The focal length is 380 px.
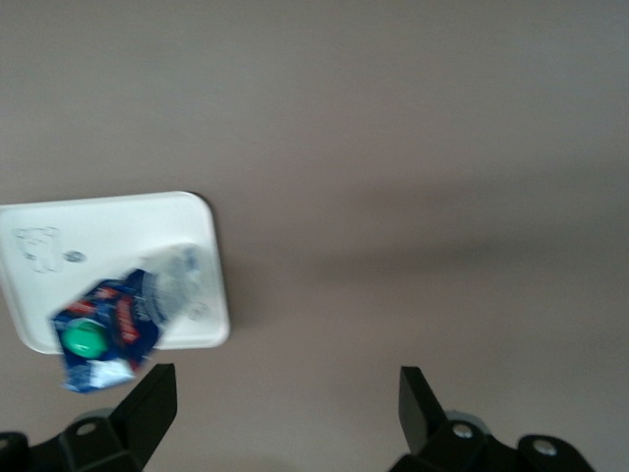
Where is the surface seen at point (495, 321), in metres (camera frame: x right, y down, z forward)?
(0.242, 0.113, 0.513)

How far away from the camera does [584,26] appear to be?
41.3 cm

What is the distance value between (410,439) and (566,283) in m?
0.47

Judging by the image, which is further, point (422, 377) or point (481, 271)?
point (481, 271)

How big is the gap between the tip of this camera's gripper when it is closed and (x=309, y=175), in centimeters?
33.9

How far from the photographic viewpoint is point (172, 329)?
54.5 cm

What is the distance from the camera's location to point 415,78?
1.432 feet

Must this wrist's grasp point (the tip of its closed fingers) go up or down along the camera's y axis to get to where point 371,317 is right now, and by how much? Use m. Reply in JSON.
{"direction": "down", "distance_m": 0.049}

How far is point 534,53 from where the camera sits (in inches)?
16.64

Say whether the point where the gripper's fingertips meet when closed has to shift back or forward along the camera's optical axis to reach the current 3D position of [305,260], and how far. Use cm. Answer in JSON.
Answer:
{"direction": "forward", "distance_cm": 34.1}

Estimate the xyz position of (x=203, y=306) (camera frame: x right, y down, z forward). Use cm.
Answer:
(-15.8, 9.6, 53.1)

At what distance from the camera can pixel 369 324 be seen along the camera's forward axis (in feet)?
1.72

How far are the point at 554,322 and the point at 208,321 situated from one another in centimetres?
47.4

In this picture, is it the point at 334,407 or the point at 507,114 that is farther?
the point at 334,407

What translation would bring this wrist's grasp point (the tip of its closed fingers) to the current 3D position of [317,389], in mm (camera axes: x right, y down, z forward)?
(12, 164, 394)

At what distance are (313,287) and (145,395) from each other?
394 millimetres

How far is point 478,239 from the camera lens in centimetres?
48.4

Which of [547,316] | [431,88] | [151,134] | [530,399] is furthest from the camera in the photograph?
[530,399]

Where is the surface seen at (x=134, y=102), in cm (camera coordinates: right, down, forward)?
(-22.3, -16.5, 46.1)

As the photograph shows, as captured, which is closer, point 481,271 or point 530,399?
point 481,271

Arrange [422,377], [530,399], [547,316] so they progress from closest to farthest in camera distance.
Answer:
[422,377] → [547,316] → [530,399]

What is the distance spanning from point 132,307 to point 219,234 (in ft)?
0.51

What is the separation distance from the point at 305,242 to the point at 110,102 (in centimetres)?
29.5

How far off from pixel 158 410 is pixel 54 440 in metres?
0.03

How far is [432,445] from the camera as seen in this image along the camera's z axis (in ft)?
0.33

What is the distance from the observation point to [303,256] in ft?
1.65

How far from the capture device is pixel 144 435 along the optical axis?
0.12 m
